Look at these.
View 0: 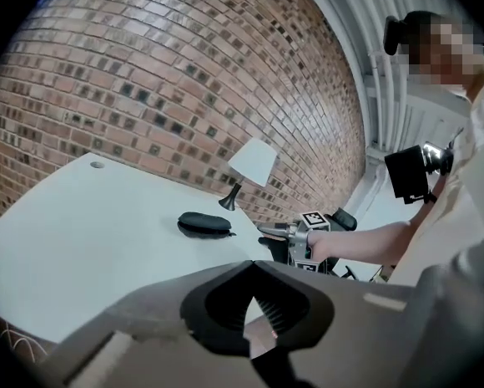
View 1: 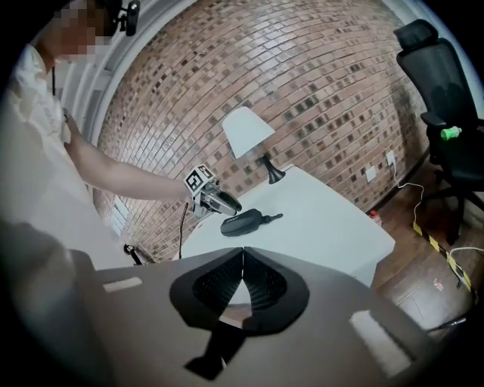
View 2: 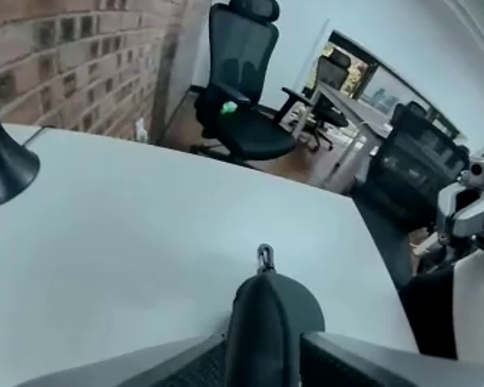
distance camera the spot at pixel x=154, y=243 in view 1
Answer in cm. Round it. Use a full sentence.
From where the picture was taken, the spot at pixel x=154, y=243 in view 1 is about 120 cm away.
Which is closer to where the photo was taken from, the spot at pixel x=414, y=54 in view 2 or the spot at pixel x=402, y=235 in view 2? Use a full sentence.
Of the spot at pixel x=414, y=54 in view 2 and the spot at pixel x=402, y=235 in view 2, the shallower in depth is the spot at pixel x=402, y=235 in view 2.
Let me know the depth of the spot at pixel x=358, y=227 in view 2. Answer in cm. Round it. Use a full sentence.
The range from the camera to the spot at pixel x=358, y=227 in view 2 is 32 cm.
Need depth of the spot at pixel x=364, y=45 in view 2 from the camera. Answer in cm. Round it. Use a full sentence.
The scene depth at the spot at pixel x=364, y=45 in view 2 is 201 cm.
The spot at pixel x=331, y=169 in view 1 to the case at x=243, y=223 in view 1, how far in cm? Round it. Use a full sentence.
The actual distance between the spot at pixel x=331, y=169 in view 1 and the case at x=243, y=223 in view 1 is close to 65 cm.
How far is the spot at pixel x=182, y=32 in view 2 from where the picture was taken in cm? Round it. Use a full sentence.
From the lens, the spot at pixel x=182, y=32 in view 2 is about 129 cm away.
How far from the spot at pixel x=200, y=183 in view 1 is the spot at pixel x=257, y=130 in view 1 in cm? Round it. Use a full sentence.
The estimated distance from the spot at pixel x=200, y=183 in view 1 to the spot at pixel x=257, y=130 in view 1 is 30 cm.
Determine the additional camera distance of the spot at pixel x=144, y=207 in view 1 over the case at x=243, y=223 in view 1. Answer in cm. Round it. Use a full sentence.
The spot at pixel x=144, y=207 in view 1 sits deeper in the scene than the case at x=243, y=223 in view 1, by 66 cm.
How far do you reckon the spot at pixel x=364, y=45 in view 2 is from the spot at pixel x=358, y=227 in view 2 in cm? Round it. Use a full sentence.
The distance from the spot at pixel x=364, y=45 in view 2 to the spot at pixel x=358, y=227 in view 2 is 267 cm.
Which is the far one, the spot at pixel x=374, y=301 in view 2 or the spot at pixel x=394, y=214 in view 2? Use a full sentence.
Of the spot at pixel x=374, y=301 in view 2 and the spot at pixel x=394, y=214 in view 2, the one with the larger depth is the spot at pixel x=394, y=214 in view 2.
